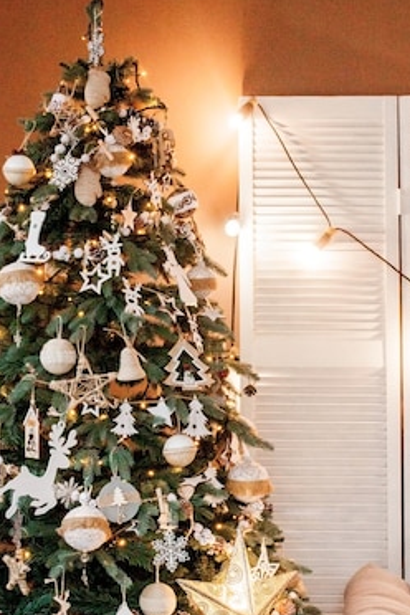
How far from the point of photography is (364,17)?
3977 mm

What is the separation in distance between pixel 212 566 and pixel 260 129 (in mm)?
1649

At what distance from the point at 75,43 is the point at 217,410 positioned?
1.67 meters

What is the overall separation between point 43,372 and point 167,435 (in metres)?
0.41

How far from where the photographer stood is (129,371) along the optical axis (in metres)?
2.89

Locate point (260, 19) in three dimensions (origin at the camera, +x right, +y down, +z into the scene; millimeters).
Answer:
(206, -1073, 4004)

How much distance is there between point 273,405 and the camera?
3.82 m

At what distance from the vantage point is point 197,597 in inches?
108

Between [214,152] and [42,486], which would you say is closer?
[42,486]

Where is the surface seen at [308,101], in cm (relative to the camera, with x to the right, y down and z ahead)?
(37, -75, 390)

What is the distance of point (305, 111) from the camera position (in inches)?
154

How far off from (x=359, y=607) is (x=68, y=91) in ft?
5.64

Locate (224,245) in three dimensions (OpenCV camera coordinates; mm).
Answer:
(69, -225, 3931)

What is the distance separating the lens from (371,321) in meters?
3.84

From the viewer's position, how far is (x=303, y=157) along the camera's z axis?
390 centimetres

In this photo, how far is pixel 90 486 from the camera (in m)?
2.81

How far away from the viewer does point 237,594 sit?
2.74 metres

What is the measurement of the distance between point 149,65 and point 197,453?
1599mm

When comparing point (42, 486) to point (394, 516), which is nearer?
point (42, 486)

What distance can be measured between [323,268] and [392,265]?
9.7 inches

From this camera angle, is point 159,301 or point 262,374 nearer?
point 159,301
